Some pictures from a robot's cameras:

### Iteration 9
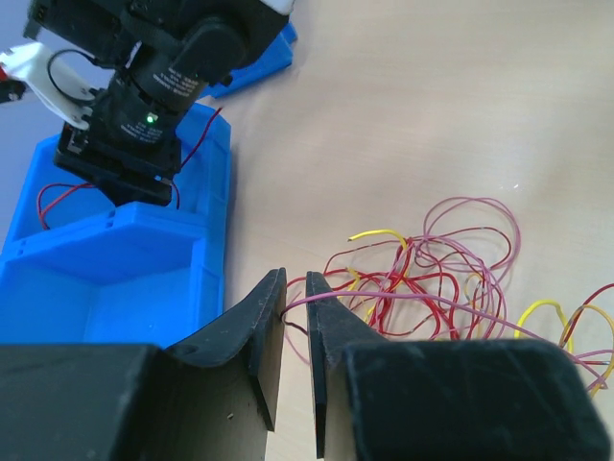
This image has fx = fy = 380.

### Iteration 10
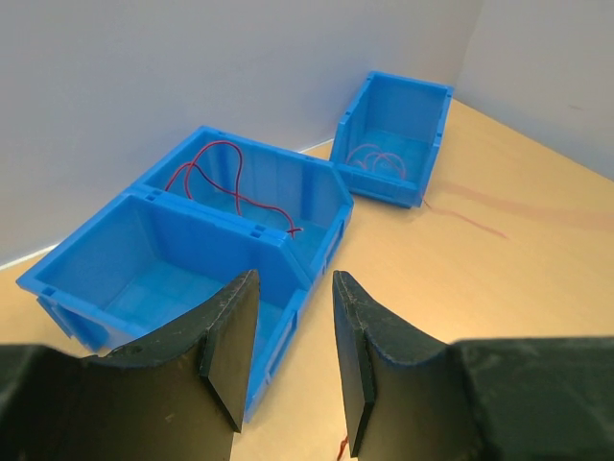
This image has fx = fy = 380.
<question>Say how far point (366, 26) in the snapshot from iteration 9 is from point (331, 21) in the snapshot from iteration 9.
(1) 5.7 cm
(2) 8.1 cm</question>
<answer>(1) 5.7 cm</answer>
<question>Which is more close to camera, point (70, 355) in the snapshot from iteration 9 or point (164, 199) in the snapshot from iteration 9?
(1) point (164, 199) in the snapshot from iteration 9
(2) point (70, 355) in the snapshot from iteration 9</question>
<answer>(2) point (70, 355) in the snapshot from iteration 9</answer>
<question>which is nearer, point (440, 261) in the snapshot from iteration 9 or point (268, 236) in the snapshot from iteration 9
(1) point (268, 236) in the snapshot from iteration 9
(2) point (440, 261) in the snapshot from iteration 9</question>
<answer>(2) point (440, 261) in the snapshot from iteration 9</answer>
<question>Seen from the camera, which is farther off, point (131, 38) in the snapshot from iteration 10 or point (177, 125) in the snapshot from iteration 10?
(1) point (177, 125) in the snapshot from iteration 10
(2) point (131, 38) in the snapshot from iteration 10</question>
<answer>(1) point (177, 125) in the snapshot from iteration 10</answer>
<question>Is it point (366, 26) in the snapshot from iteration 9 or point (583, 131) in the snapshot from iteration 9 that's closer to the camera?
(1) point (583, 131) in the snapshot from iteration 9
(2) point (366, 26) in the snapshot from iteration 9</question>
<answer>(1) point (583, 131) in the snapshot from iteration 9</answer>
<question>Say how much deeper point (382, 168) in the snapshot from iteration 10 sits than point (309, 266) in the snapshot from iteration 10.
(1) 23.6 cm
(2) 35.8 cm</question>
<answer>(1) 23.6 cm</answer>
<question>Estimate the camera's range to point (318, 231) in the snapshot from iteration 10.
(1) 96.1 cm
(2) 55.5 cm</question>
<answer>(2) 55.5 cm</answer>
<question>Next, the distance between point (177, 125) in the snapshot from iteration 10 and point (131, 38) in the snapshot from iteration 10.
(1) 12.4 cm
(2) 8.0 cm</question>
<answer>(1) 12.4 cm</answer>
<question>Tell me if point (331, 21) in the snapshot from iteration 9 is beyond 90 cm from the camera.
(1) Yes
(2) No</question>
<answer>(2) No</answer>
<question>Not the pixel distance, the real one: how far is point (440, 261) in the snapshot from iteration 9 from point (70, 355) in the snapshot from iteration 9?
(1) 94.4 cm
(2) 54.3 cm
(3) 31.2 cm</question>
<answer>(3) 31.2 cm</answer>
